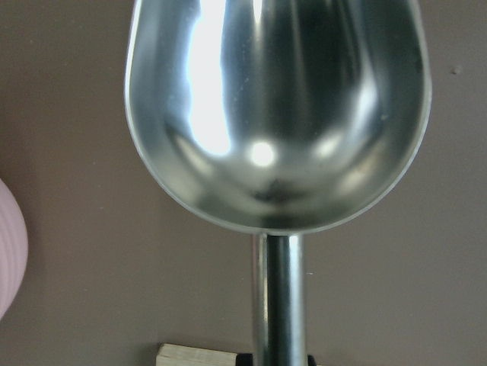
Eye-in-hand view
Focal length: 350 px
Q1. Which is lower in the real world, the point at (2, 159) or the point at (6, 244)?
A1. The point at (2, 159)

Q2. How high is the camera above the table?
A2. 0.287 metres

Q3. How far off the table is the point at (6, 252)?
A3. 0.088 metres

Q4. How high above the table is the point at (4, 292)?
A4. 0.095 metres

